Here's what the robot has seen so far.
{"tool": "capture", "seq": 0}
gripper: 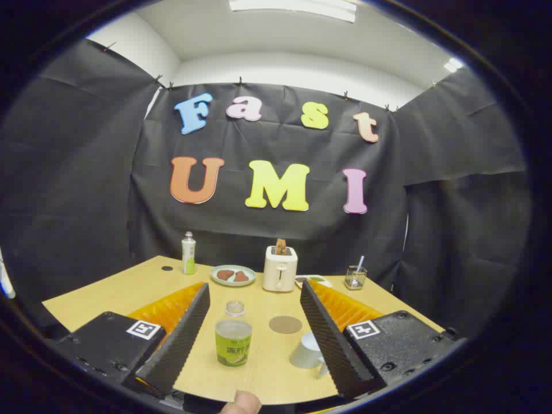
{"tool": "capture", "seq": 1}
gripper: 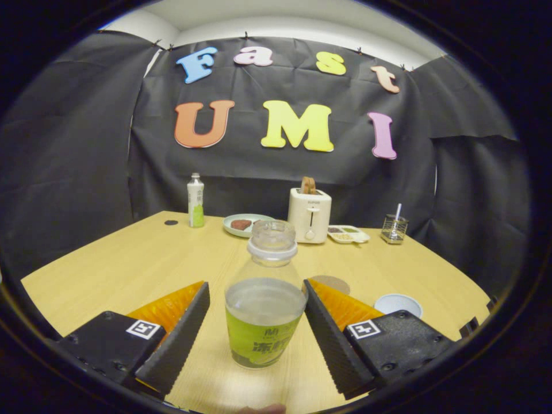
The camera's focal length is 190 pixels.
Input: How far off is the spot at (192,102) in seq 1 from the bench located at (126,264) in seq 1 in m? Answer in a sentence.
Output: The distance is about 0.914 m.
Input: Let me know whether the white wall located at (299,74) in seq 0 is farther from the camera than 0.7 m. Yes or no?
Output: yes
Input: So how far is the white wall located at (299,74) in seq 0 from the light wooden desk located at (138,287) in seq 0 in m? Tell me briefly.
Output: ~1.820 m
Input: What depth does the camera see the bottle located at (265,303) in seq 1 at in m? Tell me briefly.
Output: About 0.102 m from the camera.
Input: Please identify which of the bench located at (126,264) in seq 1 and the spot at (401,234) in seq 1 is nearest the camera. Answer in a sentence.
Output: The bench located at (126,264) in seq 1 is closer to the camera.
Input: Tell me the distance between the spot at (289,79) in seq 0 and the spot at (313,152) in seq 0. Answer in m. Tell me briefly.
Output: roughly 0.750 m
